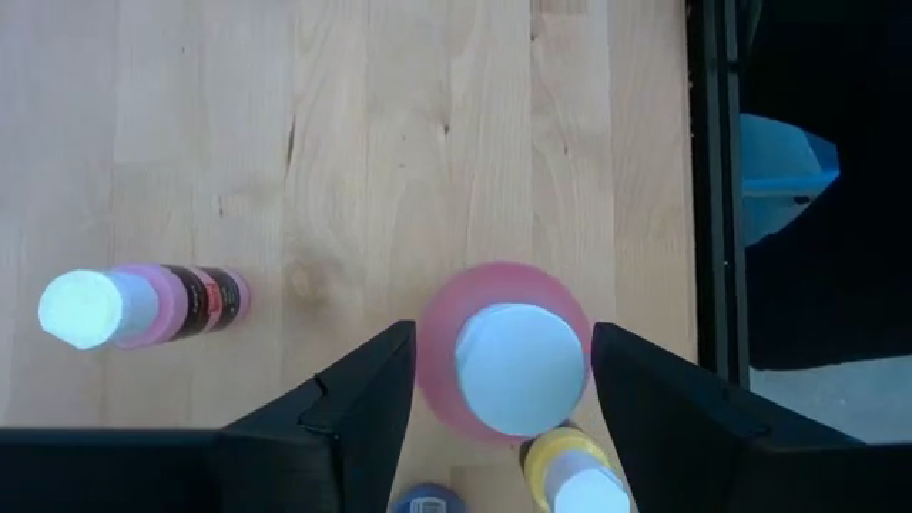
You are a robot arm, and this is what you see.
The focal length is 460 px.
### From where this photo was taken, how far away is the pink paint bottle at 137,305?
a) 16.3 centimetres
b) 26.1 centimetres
a

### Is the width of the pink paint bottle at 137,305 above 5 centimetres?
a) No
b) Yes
a

